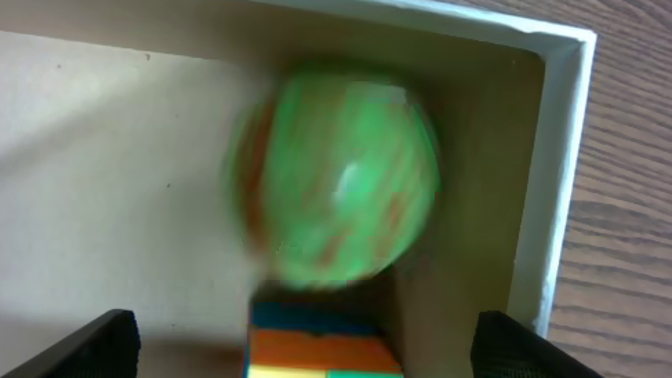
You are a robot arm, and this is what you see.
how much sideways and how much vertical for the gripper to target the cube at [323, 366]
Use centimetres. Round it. 1 centimetre right and 4 centimetres down, roughly.
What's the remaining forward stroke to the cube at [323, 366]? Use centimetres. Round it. 3 centimetres from the fingertips.
